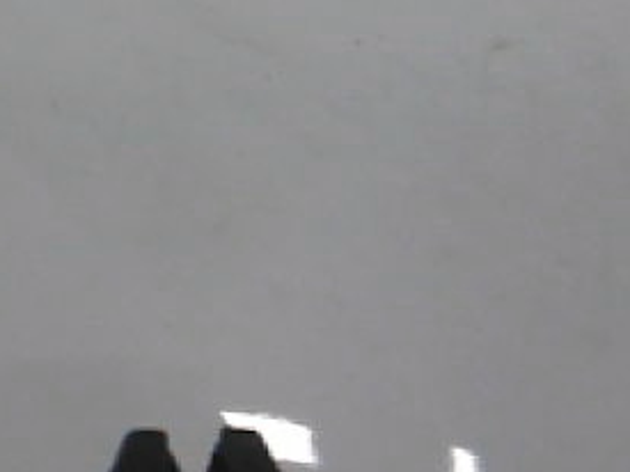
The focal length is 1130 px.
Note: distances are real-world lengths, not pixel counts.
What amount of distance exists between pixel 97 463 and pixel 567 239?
7.6 centimetres

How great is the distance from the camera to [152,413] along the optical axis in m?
0.160

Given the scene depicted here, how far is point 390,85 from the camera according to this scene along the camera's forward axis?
0.171m

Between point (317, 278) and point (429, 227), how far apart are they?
18mm

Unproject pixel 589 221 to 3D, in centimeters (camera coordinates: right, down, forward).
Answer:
(4.0, -0.2, 17.3)

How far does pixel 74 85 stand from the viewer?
0.538ft

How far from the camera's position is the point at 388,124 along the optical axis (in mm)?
170

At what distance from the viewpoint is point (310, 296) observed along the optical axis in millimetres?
167

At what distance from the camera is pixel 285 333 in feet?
0.541

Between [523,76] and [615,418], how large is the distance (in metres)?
0.052

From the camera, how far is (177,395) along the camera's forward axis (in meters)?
0.160

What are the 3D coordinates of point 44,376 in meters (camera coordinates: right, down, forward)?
(-0.038, 0.020, 0.158)

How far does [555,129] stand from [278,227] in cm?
4.4

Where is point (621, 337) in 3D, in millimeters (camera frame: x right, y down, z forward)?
(45, 15, 173)

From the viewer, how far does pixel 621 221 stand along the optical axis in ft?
0.571

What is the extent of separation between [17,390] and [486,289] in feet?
0.229

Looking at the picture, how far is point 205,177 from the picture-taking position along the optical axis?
16.6cm
